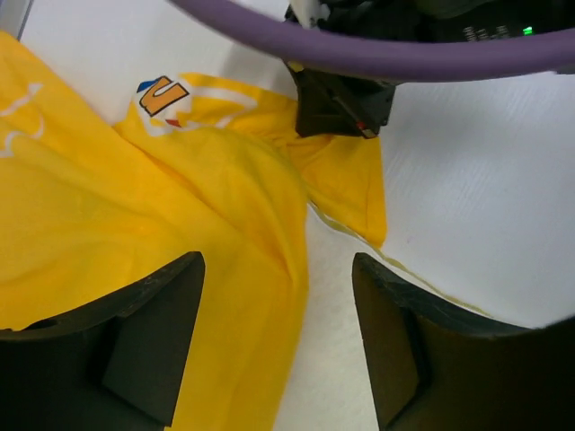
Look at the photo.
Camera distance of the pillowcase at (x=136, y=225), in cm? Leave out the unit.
31.1
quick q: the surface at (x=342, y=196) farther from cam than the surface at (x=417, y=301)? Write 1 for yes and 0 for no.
1
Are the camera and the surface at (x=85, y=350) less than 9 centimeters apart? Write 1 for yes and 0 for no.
1
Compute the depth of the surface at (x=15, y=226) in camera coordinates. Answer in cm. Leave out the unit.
30.4
